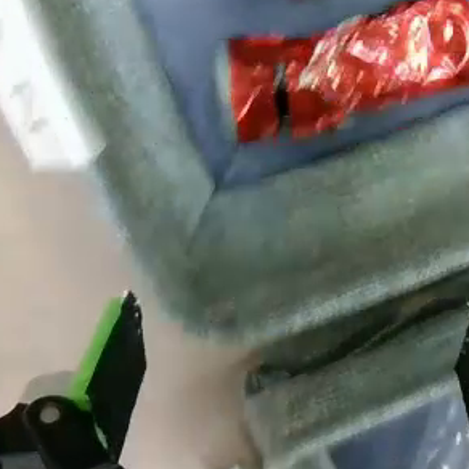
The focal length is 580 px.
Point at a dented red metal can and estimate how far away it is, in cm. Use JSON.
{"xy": [357, 65], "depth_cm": 25.6}
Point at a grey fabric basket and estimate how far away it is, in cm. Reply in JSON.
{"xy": [421, 204], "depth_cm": 27.7}
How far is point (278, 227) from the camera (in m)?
0.288
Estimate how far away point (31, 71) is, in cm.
20.3
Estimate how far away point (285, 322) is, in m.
0.222
